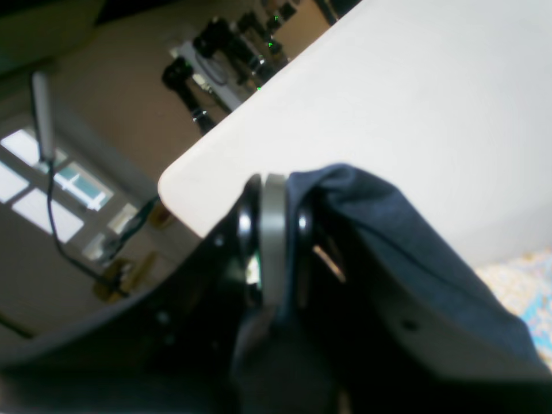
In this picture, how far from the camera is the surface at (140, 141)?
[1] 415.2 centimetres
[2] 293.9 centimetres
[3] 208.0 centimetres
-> 2
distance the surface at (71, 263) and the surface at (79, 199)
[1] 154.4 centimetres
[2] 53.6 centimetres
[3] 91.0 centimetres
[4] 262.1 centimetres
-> 2
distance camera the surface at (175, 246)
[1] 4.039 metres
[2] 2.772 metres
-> 2
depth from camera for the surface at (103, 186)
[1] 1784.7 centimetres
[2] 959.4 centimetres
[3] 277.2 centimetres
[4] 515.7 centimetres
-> 3
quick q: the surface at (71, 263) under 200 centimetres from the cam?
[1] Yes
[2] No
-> 2
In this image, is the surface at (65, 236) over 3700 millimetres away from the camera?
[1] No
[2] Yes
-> 1
